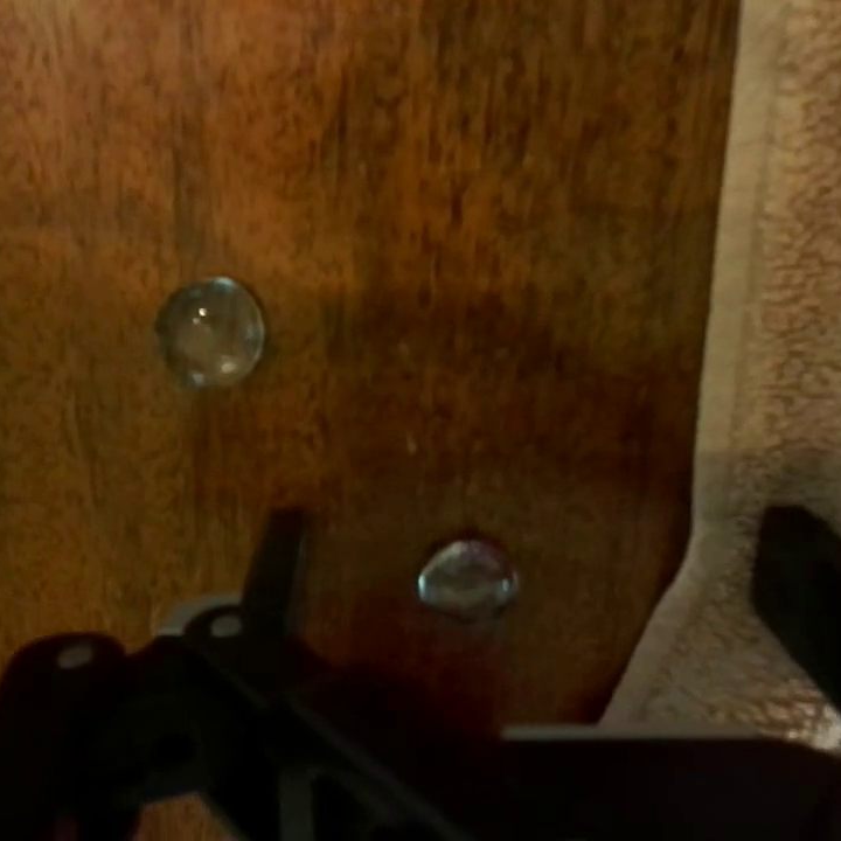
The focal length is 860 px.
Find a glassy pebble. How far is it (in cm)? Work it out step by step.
Location: (210, 322)
Opposite edges: (161, 351), (262, 318)
Span in the image = √((262 − 161)² + (351 − 318)²) = 106 px
True span ≈ 1.9 cm
Depth = focal length × true span ÷ span in the image = 860 × 1.9 ÷ 106 = 15.4 cm
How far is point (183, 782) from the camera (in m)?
0.116
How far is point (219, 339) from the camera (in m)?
0.152
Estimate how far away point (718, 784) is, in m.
0.088
